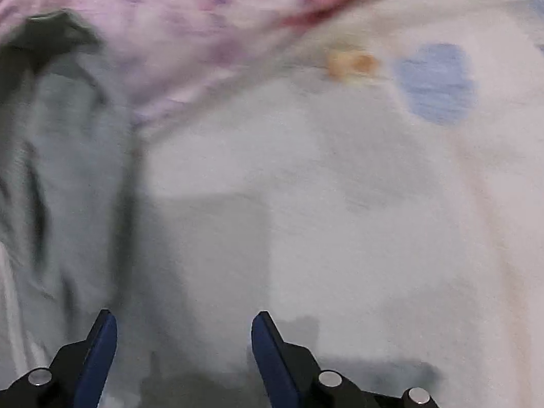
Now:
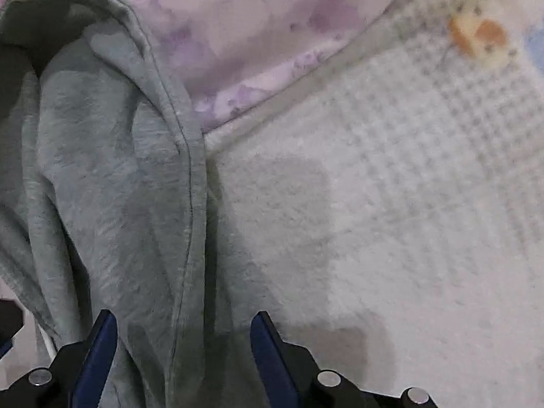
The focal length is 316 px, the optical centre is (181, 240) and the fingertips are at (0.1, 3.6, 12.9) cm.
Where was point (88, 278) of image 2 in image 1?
[53, 236]
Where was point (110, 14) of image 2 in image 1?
[92, 40]
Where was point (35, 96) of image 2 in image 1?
[30, 89]
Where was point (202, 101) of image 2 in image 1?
[141, 106]
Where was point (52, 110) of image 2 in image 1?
[41, 101]
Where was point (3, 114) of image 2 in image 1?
[4, 98]
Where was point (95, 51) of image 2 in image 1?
[78, 64]
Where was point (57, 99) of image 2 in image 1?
[46, 93]
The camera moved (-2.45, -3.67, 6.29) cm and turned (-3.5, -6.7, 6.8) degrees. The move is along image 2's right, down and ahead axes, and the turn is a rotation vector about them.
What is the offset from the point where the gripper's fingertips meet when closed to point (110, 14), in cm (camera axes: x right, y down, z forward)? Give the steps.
Same point in image 1: (92, 40)
Lens distortion: too large to triangulate
Estimated depth ≈ 12.7 cm
Right of the camera ≈ -3.6 cm
Down from the camera ≈ -11.5 cm
From the fingertips = (right, down, depth) − fingertips = (-3.6, -11.5, 12.7) − (0.1, 3.6, 12.9) = (-3.7, -15.1, -0.2) cm
Would the fingertips close on that exact spot? no
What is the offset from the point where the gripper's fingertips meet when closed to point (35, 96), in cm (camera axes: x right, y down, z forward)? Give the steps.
Same point in image 1: (30, 89)
Lens distortion: too large to triangulate
Estimated depth ≈ 16.7 cm
Right of the camera ≈ -9.1 cm
Down from the camera ≈ -9.0 cm
From the fingertips = (right, down, depth) − fingertips = (-9.1, -9.0, 16.7) − (0.1, 3.6, 12.9) = (-9.2, -12.6, 3.8) cm
Would the fingertips close on that exact spot? no
